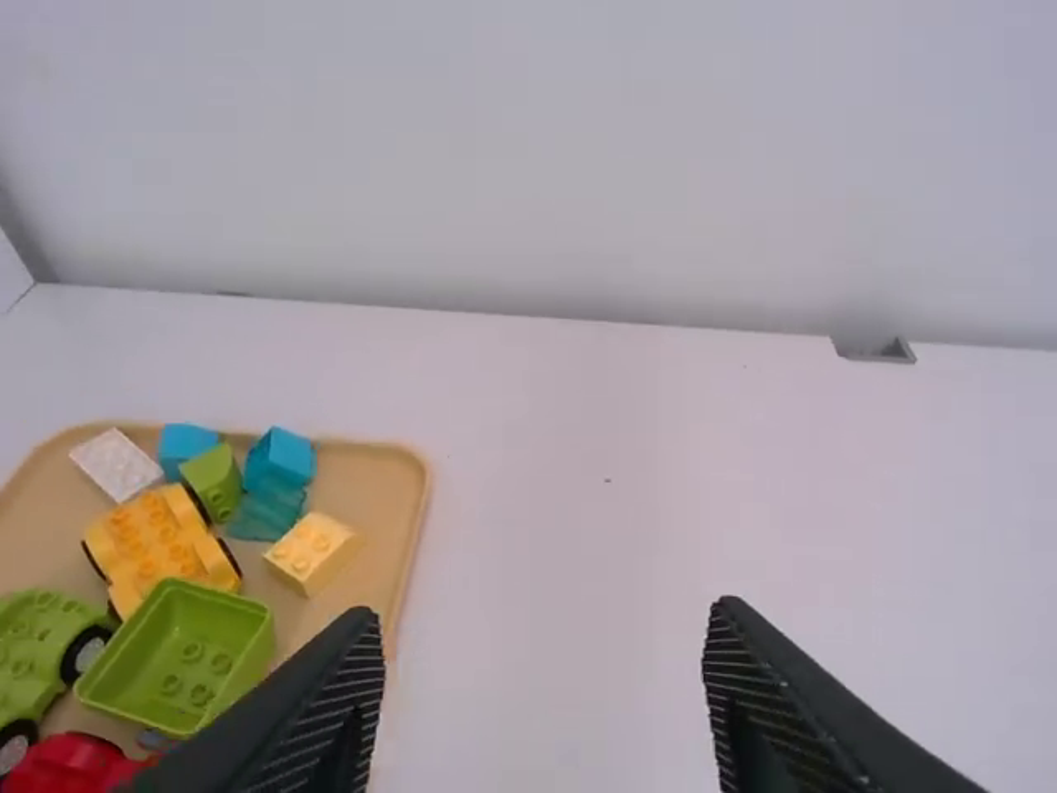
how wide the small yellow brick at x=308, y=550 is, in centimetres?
4.3 centimetres.
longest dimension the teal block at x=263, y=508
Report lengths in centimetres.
4.1 centimetres.
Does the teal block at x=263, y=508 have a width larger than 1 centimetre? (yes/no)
Yes.
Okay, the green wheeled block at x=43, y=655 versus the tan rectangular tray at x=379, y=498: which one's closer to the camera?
The green wheeled block.
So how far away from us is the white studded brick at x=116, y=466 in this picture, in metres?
0.411 metres.
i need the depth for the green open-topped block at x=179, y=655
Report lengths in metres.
0.314 metres.
